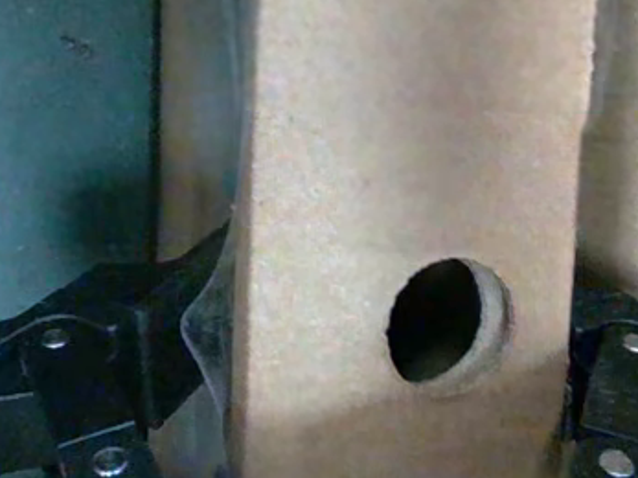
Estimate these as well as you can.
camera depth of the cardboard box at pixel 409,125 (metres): 0.105
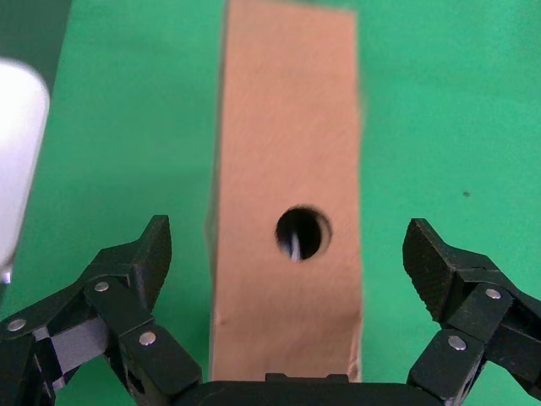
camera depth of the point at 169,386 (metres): 0.070
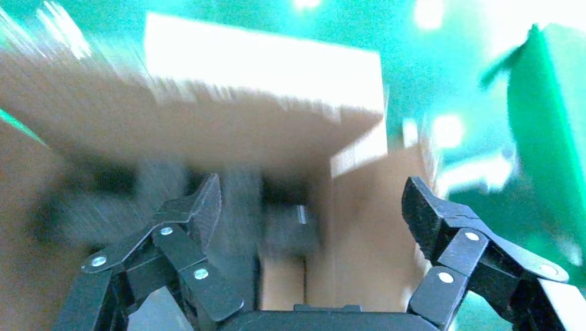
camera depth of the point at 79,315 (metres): 0.073
